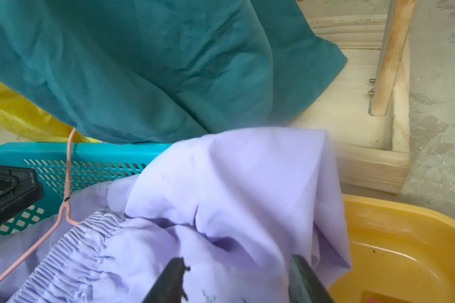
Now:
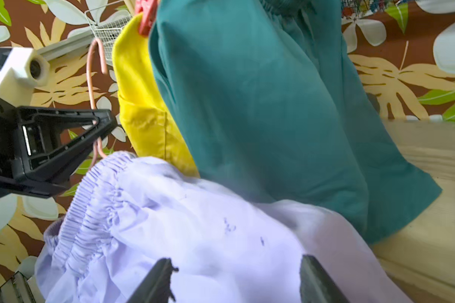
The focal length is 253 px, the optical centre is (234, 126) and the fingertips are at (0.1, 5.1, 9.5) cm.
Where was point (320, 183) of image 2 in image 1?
[207, 44]
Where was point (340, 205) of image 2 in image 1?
[237, 76]
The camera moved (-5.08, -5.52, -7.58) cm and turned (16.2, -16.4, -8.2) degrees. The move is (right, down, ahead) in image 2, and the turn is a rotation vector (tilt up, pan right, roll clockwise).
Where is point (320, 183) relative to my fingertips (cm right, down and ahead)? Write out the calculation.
In image 1: (207, 44)
Lens distortion: small, but non-square pixels can throw off triangulation
Depth ≈ 25.8 cm
Right of the camera ≈ 8.8 cm
Down from the camera ≈ 5.4 cm
From the fingertips = (right, down, depth) − fingertips = (8.8, 5.4, 25.8) − (0.1, 5.1, 9.5) = (8.7, 0.3, 16.3) cm
Between the fingers? no
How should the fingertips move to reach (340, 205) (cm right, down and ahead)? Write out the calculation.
In image 1: (237, 76)
Lens distortion: small, but non-square pixels can throw off triangulation
Depth ≈ 27.8 cm
Right of the camera ≈ 11.7 cm
Down from the camera ≈ 8.1 cm
From the fingertips = (right, down, depth) − fingertips = (11.7, 8.1, 27.8) − (0.1, 5.1, 9.5) = (11.6, 3.0, 18.3) cm
Between the fingers? no
